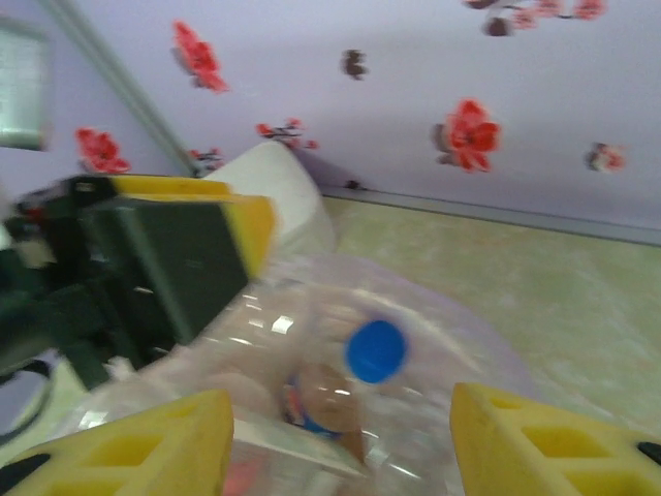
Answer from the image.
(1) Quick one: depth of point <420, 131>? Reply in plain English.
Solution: It's about 54.6 cm away.
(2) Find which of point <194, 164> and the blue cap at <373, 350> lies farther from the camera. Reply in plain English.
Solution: That would be point <194, 164>.
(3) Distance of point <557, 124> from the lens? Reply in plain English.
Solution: Roughly 45.1 cm.
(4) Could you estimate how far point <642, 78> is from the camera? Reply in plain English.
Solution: 37.7 cm from the camera.
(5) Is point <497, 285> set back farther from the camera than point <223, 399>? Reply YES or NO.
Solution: YES
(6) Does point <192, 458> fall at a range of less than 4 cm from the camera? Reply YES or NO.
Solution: NO
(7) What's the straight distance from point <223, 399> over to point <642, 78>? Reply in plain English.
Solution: It comes to 47.3 cm.
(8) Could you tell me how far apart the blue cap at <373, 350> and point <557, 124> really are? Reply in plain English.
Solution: It comes to 39.0 cm.
